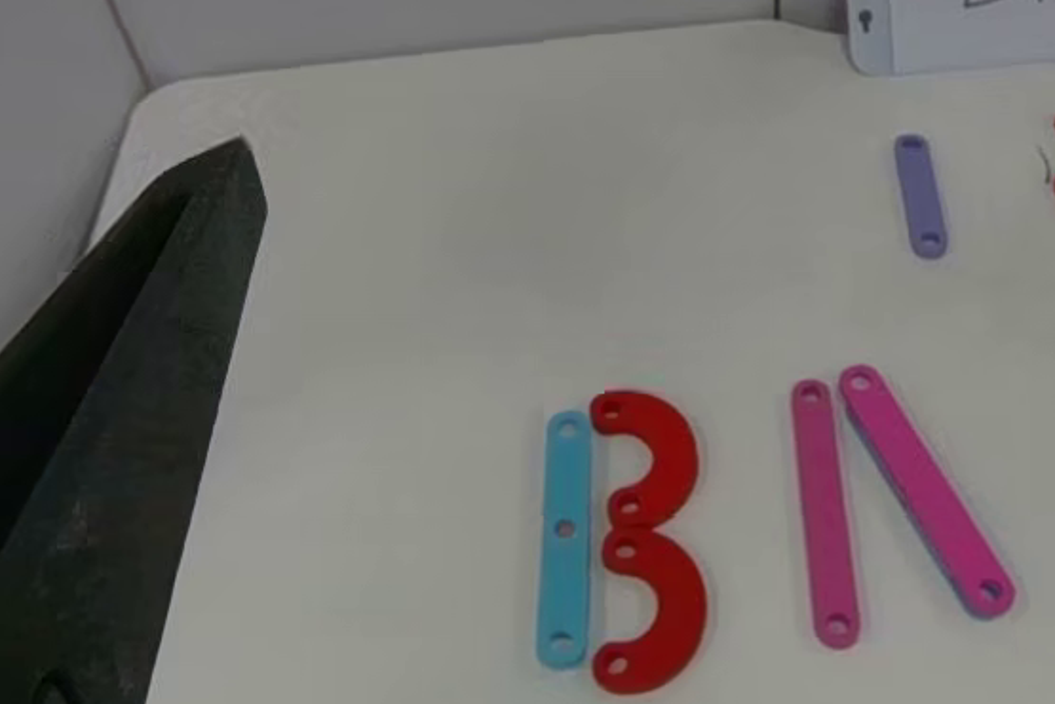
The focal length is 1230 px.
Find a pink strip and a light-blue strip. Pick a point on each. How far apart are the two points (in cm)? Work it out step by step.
Pink strip: pixel (957, 543), depth ~ 49.5 cm
Light-blue strip: pixel (567, 533), depth ~ 51.5 cm
Gap across the image ~ 15.9 cm
Depth gap = 51.5 - 49.5 = 2.0 cm
Distance = sqrt(gap across the image**2 + depth gap**2) = sqrt(15.9**2 + 2.0**2) = 16.0 cm
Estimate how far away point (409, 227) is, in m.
0.652
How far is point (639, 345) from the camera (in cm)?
58.7
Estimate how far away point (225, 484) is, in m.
0.552
